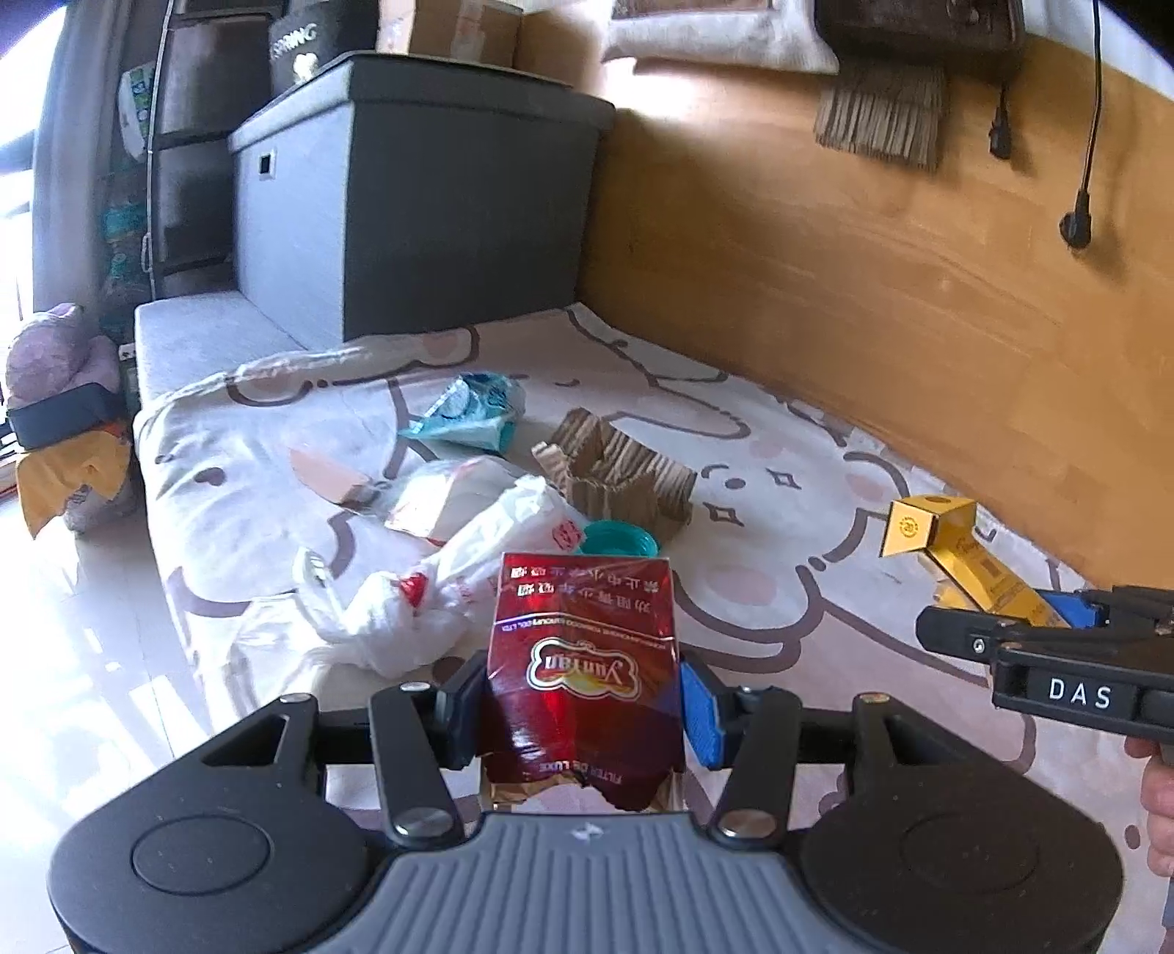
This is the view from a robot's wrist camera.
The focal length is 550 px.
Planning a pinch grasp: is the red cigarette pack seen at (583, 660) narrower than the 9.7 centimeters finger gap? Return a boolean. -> true
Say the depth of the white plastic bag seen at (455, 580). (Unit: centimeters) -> 25.0 centimeters
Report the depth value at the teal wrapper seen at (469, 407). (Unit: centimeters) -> 40.3 centimeters
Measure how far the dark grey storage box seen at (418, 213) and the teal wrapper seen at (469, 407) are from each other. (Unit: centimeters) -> 28.4 centimeters
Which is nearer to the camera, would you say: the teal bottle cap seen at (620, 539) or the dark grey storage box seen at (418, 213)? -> the teal bottle cap
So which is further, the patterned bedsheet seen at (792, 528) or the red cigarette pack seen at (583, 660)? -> the patterned bedsheet
